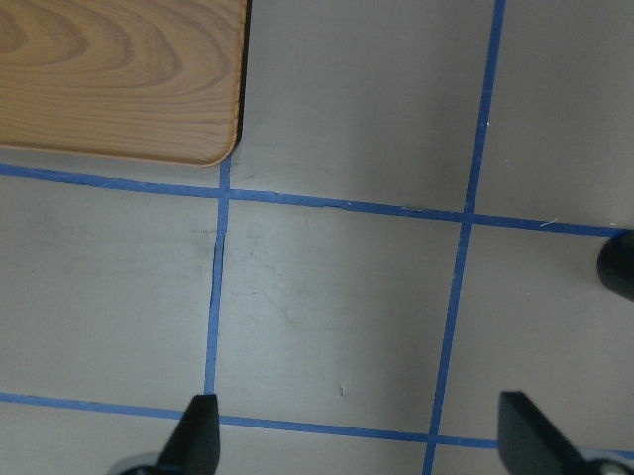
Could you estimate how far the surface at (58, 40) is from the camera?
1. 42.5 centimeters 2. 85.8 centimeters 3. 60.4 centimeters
1
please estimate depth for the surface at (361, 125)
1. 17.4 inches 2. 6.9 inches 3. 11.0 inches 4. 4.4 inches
1
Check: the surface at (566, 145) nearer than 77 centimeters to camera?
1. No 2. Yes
2
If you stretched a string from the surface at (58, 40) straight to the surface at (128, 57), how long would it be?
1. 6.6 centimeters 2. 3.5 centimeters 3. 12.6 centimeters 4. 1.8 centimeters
1
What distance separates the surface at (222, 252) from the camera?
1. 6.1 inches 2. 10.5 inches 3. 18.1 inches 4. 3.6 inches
3
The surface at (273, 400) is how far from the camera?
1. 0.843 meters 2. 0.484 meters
2
